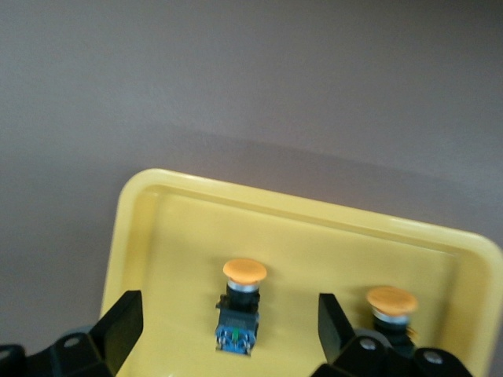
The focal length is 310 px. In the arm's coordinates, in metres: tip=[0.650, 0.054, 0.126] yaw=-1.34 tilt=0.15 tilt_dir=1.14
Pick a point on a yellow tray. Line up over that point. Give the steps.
Yellow tray: at (182, 224)
Where the gripper would land: (256, 248)
Offset right in the image ≈ -0.073 m
Offset up in the image ≈ 0.023 m
Image right, in the arm's axes = (cos(yaw), sin(yaw)) = (cos(-1.34), sin(-1.34)) = (0.229, -0.973)
Image up, in the arm's axes = (-sin(yaw), cos(yaw)) = (0.973, 0.229)
Move = offset right × image right + offset up × image up = -0.073 × (0.229, -0.973) + 0.023 × (0.973, 0.229) = (0.006, 0.076) m
New position = tip + move = (0.650, 0.054) + (0.006, 0.076) = (0.656, 0.130) m
Length of the move = √(0.006² + 0.076²) = 0.076 m
Already lined up (within 0.02 m)? 0.076 ≥ 0.02, so no
